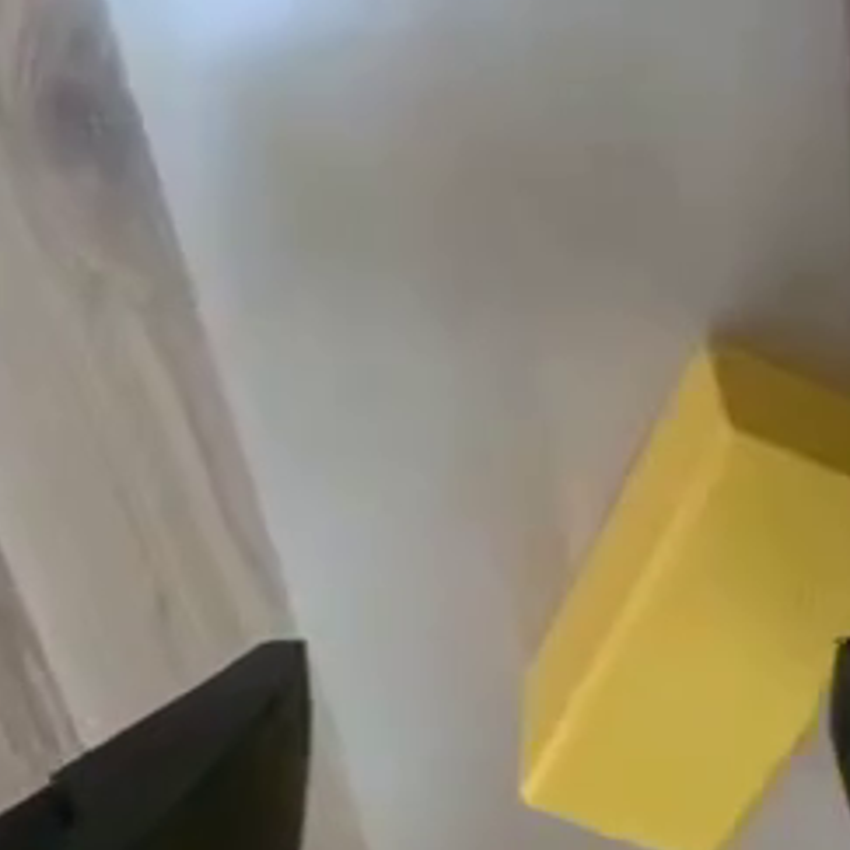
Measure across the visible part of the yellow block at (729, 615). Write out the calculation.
Physical span ≈ 6.6 cm
Opposite edges: (612, 837), (847, 392)
Span in pixels = √((847 − 612)² + (837 − 392)²) = 503 px
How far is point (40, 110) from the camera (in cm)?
14.1
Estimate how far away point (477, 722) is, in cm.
18.2
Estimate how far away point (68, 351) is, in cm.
15.6
